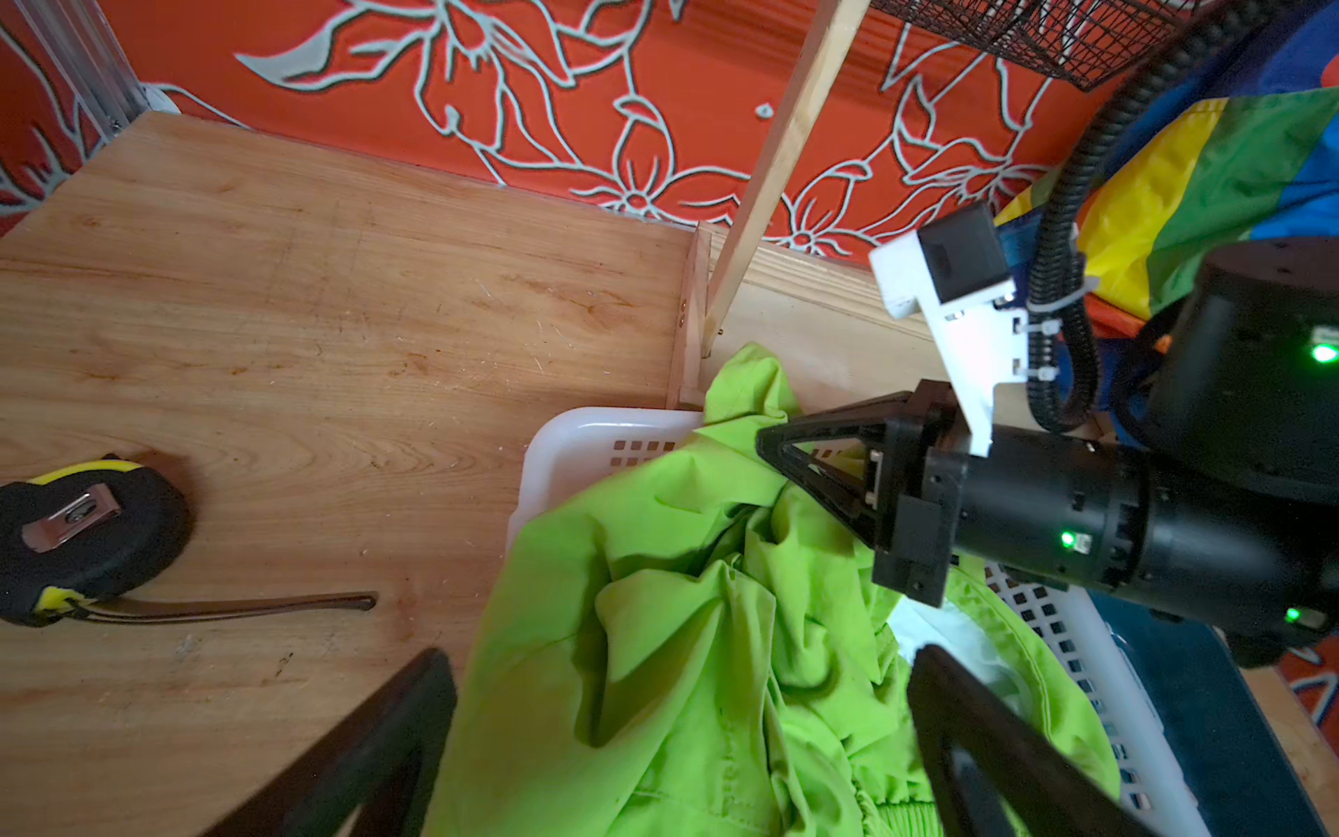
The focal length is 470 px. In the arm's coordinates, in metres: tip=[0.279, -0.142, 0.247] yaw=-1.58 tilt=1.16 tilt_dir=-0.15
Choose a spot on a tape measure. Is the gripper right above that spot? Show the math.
Tape measure: at (127, 538)
Spot straight below the gripper: (558, 753)
Offset right in the picture ~ -0.233 m
Offset up in the picture ~ 0.080 m
Picture right, in the arm's axes = (cos(yaw), sin(yaw)) = (cos(-1.58), sin(-1.58)) = (-0.009, -1.000)
Picture up, in the arm's axes = (-sin(yaw), cos(yaw)) = (1.000, -0.009)
Move = offset right * picture right + offset up * picture up = -0.233 * (-0.009, -1.000) + 0.080 * (1.000, -0.009) = (0.082, 0.232) m
Goal = tip + move = (0.279, -0.142) + (0.082, 0.232) = (0.361, 0.090) m
Length of the move = sqrt(0.082**2 + 0.232**2) = 0.246 m
Lined up (within 0.02 m)? 0.246 >= 0.02, so no
